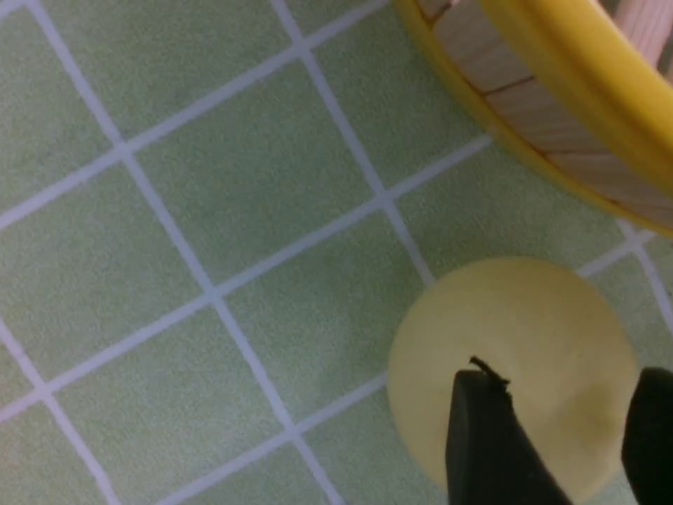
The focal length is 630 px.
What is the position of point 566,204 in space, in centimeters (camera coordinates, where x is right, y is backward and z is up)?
(5.6, -15.6, 1.2)

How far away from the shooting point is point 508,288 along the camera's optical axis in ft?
0.449

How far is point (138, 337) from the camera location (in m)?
0.155

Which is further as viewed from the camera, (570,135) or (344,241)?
(344,241)

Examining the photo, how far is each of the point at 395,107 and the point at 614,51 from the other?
2.61 inches

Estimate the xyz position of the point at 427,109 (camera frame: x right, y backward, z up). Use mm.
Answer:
(22, -153, 34)

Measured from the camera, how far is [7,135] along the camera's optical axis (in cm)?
14.8

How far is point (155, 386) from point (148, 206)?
0.045 m

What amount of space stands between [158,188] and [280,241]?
3.2cm

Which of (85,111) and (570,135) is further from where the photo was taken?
(85,111)

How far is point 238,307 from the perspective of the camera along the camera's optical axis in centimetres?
15.5

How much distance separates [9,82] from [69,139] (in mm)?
18

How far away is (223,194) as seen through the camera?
5.99 inches

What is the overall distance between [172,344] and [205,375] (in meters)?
0.011

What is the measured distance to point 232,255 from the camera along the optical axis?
0.154 m

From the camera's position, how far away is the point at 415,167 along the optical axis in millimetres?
154

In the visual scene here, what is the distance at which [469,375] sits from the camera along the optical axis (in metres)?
0.112

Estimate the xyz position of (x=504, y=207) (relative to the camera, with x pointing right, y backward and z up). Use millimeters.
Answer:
(41, -156, 11)

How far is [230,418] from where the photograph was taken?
158 millimetres

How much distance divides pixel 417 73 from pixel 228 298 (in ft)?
0.231
